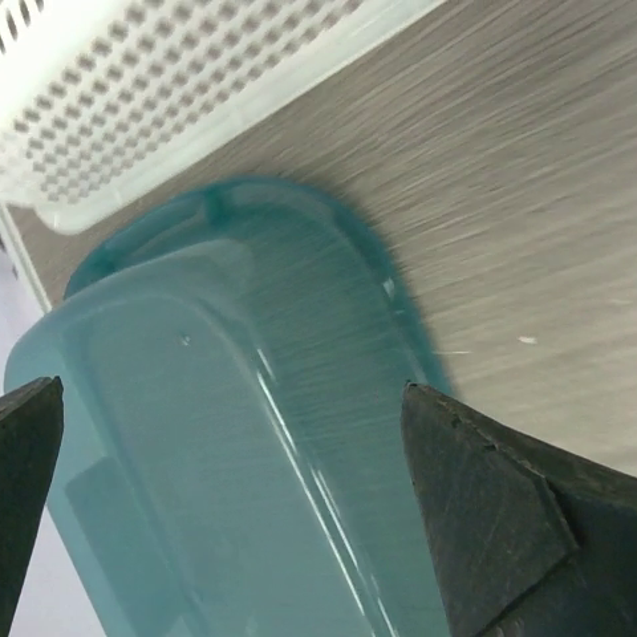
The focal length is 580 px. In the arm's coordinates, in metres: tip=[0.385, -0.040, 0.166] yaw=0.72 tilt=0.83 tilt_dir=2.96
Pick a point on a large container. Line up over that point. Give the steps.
Large container: at (230, 344)
Spot straight below the gripper: (406, 295)
Error right in the picture ≈ -0.043 m
Error up in the picture ≈ -0.010 m
Picture right, in the arm's axes = (cos(yaw), sin(yaw)) = (cos(0.72), sin(0.72)) = (0.752, 0.659)
Picture up, in the arm's axes = (-sin(yaw), cos(yaw)) = (-0.659, 0.752)
Move = error right * picture right + error up * picture up = -0.043 * (0.752, 0.659) + (-0.010) * (-0.659, 0.752) = (-0.026, -0.036) m
New position = tip + move = (0.385, -0.040) + (-0.026, -0.036) = (0.359, -0.076) m
Length of the move = sqrt((-0.026)^2 + (-0.036)^2) = 0.044 m
Lined up to begin with (within 0.02 m)? 0.044 >= 0.02, so no
